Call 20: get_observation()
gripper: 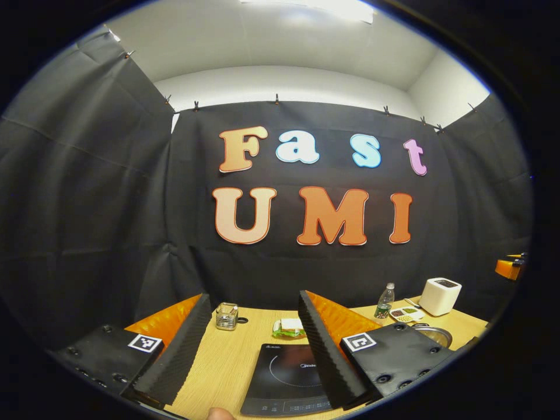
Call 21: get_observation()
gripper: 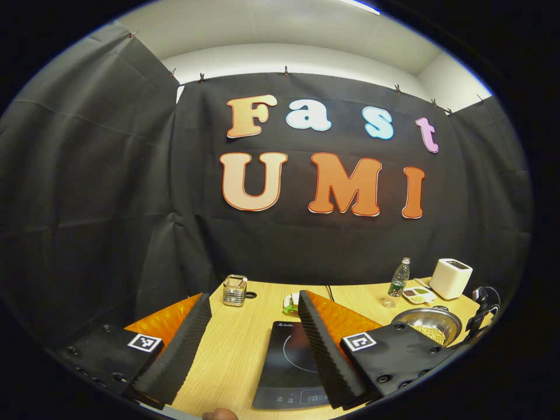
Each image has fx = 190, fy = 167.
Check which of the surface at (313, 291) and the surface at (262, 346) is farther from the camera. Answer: the surface at (313, 291)
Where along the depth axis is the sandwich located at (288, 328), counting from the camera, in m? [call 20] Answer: 0.525 m
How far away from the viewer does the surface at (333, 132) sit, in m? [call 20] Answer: 0.940 m
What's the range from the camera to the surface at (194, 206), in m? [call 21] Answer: 0.808 m
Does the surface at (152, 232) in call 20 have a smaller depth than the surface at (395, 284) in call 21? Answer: no
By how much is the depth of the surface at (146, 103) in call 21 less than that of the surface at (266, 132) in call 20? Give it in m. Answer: 0.396 m
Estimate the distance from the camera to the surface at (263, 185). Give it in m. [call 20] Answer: 0.885 m
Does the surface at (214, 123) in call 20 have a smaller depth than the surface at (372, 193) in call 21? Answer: no
